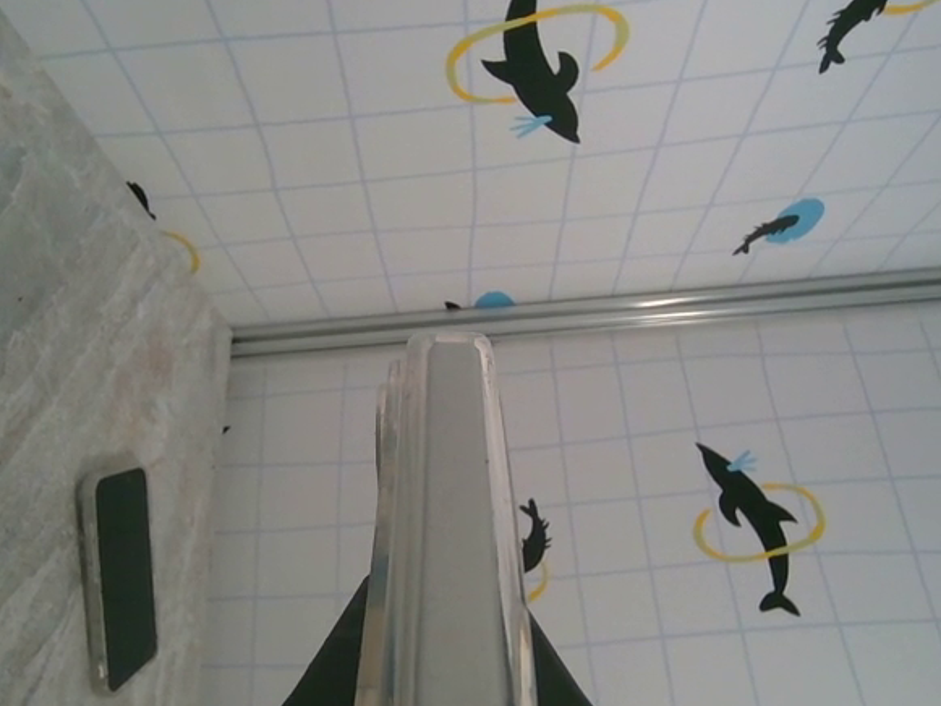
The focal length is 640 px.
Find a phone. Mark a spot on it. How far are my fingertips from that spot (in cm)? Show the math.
Where the fingertips would meet: pixel (434, 605), depth ≈ 9.6 cm
Phone: pixel (112, 496), depth ≈ 43.6 cm
Forward = object depth - fingertip depth = 43.6 - 9.6 = 34.0 cm
Right of the fingertips ≈ -21.8 cm
Down from the fingertips ≈ 4.3 cm
Straight-line distance = √(forward² + right² + down²) = √(34.0² + (-21.8)² + 4.3²) = 40.6 cm
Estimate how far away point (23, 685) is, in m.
0.353
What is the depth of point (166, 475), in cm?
54.1
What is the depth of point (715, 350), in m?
0.741
